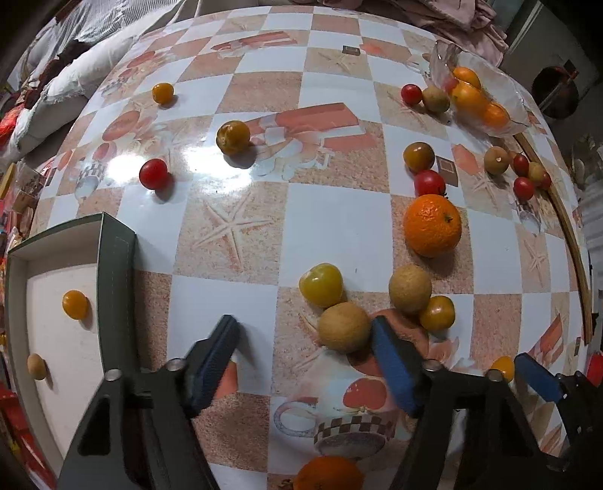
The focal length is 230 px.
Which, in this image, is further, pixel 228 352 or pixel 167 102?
pixel 167 102

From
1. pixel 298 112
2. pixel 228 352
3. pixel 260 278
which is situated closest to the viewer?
pixel 228 352

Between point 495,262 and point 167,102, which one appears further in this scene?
point 167,102

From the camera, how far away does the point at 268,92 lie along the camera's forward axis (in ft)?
0.512

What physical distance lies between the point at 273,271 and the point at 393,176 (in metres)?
0.100

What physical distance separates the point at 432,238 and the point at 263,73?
19.8 cm

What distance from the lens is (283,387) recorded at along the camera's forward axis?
114 mm

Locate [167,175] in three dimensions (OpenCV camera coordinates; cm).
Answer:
(-9.4, -5.7, 13.4)

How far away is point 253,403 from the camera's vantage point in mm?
111

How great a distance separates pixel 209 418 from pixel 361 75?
29.9 centimetres

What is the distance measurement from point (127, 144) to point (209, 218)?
0.417 ft

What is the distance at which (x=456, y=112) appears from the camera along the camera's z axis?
15.4 cm

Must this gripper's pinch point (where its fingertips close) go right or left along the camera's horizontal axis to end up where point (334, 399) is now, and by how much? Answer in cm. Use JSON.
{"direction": "right", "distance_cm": 1.8}

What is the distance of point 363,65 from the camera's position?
0.559 ft

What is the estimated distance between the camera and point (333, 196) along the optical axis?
0.450ft

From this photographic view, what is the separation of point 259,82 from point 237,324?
194mm

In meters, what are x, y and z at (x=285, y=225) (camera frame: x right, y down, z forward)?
(-0.011, -0.018, 0.133)

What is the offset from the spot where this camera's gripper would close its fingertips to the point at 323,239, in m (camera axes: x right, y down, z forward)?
(0.012, -0.045, 0.001)

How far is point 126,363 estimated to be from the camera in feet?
0.320

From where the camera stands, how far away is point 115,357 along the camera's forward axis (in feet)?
0.293

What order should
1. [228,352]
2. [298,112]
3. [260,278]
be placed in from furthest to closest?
1. [298,112]
2. [260,278]
3. [228,352]

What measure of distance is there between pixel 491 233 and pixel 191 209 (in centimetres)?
21.8

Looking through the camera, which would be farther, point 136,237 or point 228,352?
point 136,237

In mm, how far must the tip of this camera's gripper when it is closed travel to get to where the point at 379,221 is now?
73

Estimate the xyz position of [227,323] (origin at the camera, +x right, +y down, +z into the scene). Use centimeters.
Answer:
(-3.6, 3.1, 10.2)

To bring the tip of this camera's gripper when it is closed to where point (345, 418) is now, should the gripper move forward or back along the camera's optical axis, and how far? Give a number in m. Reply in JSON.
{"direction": "back", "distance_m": 0.020}

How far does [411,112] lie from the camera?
0.157m
